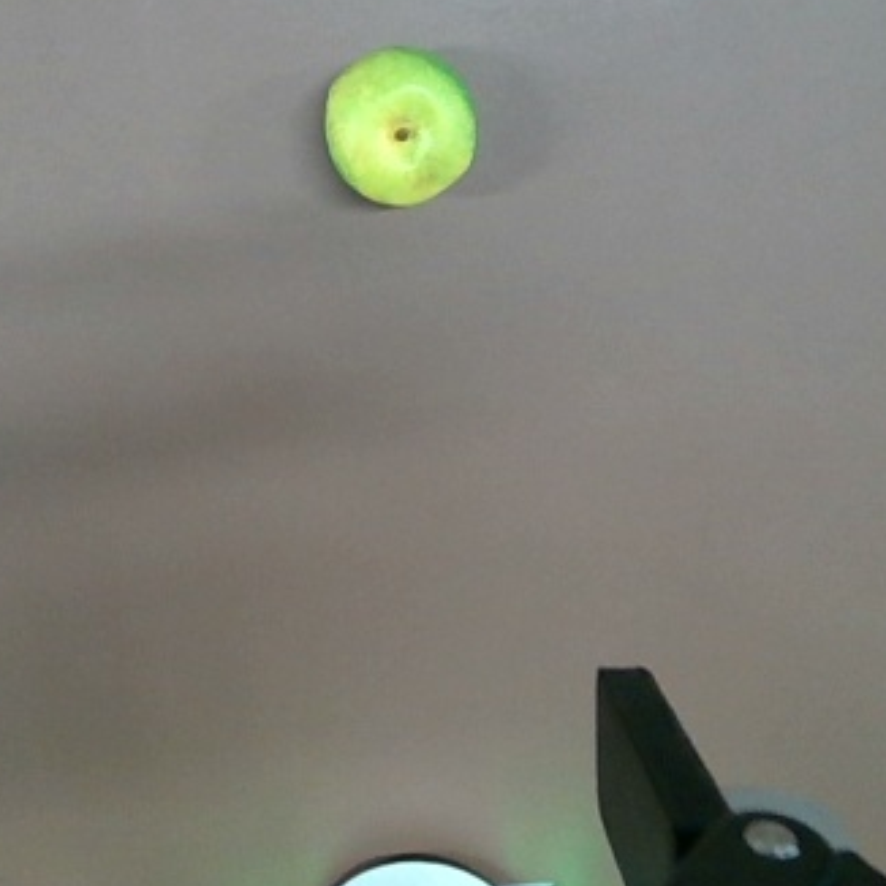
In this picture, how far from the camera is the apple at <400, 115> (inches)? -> It's 20.6 in away.
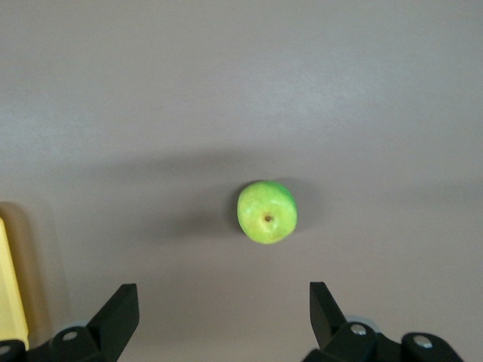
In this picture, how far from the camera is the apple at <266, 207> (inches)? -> It's 14.1 in away.
